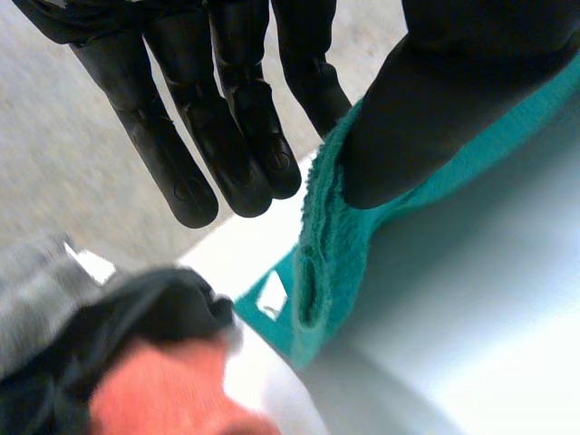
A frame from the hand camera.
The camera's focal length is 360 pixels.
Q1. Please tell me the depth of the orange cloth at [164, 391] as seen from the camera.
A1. It's 23 centimeters away.

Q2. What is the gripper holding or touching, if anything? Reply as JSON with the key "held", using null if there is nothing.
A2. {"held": "teal cloth"}

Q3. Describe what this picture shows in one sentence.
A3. A black robotic hand holds a teal cloth over a pale, smooth surface, with blurry grey, black and orange-red soft items at the lower left and a speckled floor beyond.

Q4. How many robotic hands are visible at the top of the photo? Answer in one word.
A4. One

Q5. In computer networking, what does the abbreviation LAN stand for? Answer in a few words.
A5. Local area network

